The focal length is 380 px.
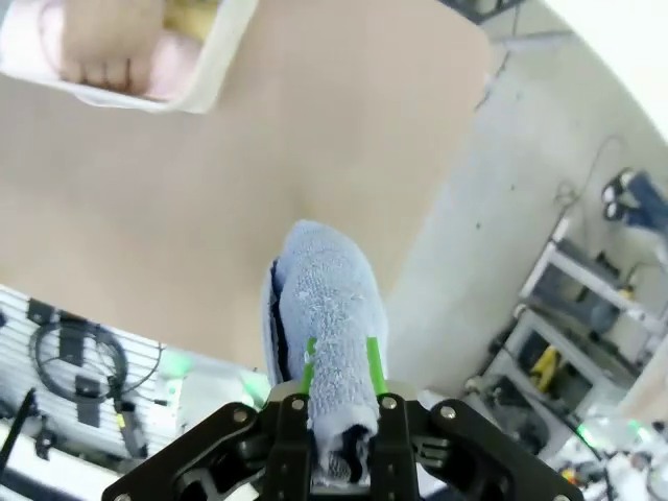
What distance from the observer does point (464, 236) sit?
1644 mm

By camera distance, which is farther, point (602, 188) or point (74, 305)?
point (602, 188)

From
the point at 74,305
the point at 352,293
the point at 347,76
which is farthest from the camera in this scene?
the point at 74,305

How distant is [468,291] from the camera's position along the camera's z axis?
1.773 meters

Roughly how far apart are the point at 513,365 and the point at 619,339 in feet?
4.802

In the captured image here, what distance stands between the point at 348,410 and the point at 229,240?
1.373 feet

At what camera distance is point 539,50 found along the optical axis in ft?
4.504

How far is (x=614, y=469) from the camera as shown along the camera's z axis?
107.4 centimetres

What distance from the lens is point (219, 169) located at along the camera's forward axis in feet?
1.470

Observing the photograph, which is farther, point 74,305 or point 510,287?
point 510,287

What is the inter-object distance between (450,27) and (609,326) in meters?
1.937

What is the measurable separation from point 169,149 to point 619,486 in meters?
1.767

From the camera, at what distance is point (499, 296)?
1840mm

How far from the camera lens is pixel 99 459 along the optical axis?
0.760 m

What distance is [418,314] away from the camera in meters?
1.754

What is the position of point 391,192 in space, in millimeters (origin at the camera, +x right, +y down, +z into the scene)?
(79, -91, 508)

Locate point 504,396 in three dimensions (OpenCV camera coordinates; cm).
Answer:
(96.8, 77.7, 190.9)

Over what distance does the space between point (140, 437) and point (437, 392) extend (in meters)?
1.686

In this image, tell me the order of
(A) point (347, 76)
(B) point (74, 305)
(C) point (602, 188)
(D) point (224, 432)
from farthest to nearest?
(C) point (602, 188)
(B) point (74, 305)
(A) point (347, 76)
(D) point (224, 432)

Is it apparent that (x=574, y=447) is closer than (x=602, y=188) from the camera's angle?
Yes

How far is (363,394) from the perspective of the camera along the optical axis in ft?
0.349

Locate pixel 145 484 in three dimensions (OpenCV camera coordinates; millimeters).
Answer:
(-45, 54, 71)

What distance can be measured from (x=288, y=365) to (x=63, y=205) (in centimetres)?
44.4
